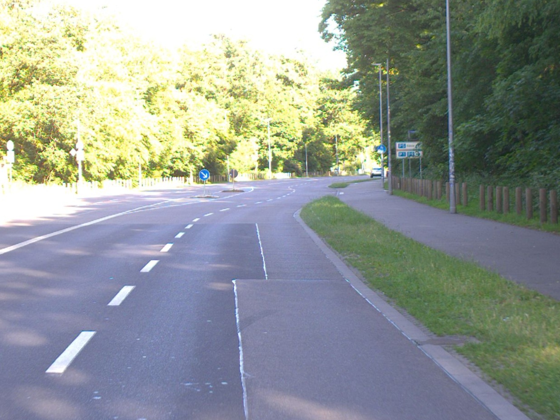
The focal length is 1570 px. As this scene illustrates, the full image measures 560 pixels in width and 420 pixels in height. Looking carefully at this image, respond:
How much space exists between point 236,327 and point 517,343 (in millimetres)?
3043

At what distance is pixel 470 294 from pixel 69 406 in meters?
9.25

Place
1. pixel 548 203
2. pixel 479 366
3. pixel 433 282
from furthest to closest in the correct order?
pixel 548 203, pixel 433 282, pixel 479 366

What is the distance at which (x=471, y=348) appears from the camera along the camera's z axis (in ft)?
45.9

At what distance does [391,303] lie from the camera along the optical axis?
1883 cm

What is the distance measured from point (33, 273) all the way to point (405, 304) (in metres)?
7.14

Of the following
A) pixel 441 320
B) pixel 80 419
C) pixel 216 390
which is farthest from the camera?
pixel 441 320

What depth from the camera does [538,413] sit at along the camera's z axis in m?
10.3

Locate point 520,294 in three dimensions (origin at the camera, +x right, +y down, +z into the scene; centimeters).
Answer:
(290, 101, 1900)

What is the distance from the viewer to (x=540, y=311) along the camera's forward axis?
1664 centimetres

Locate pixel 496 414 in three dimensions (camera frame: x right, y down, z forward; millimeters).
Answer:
(1410, 1325, 10319)

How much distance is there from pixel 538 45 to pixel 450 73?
38.3 ft

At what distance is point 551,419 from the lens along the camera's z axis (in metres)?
9.99

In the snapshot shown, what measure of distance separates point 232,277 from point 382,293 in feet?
10.7

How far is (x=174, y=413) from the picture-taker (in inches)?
397

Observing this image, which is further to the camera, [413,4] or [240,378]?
[413,4]

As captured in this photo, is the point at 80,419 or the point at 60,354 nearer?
the point at 80,419

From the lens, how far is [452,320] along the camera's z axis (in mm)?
16057

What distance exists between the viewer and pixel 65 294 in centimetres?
1972

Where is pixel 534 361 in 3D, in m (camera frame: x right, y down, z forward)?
(2.04, 1.21, 12.71)

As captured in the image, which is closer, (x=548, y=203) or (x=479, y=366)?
(x=479, y=366)

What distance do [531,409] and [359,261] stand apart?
54.5ft

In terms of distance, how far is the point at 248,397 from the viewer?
10.9 meters
